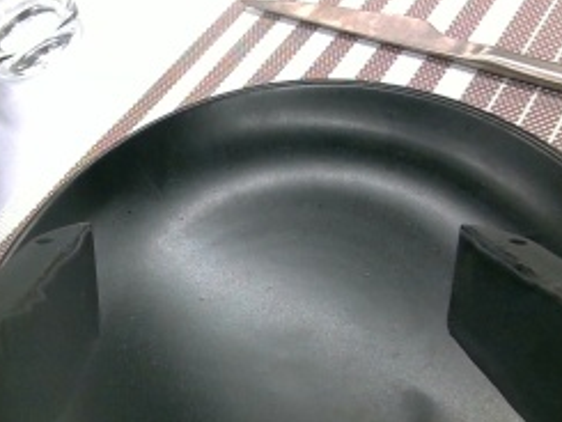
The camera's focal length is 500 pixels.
Prompt: What's the distance to the surface at (235, 193) from the camera position?
Response: 193 millimeters.

Prompt: What's the distance to the surface at (1, 230) from the camera position?
Response: 213 millimeters.

Prompt: What's the distance to the surface at (205, 86) from the camera position?
Response: 243 millimeters.

Prompt: What's the distance to the surface at (219, 177) from the camera position?
Response: 196 millimeters.

